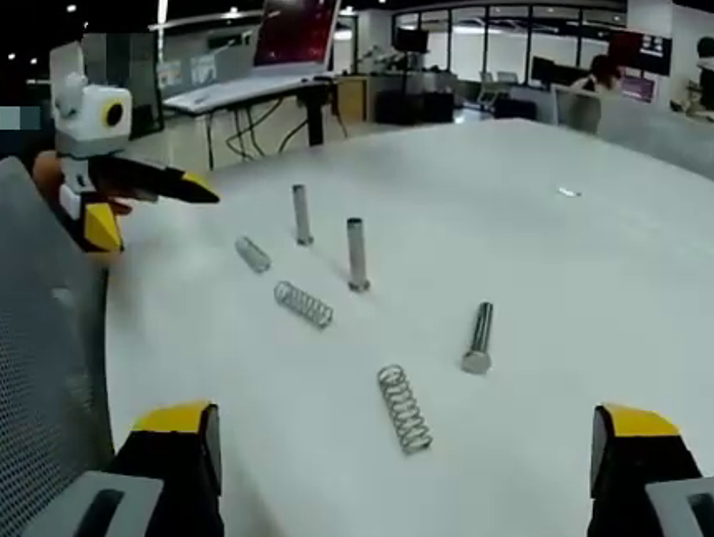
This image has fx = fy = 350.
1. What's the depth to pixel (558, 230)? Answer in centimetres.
about 34.9 centimetres
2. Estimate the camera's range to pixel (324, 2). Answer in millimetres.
about 506 millimetres
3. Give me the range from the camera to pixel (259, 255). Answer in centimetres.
about 32.0 centimetres
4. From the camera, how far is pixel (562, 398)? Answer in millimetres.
about 170 millimetres
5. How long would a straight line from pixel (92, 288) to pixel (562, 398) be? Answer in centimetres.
about 42.8 centimetres
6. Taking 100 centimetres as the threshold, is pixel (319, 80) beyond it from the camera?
no
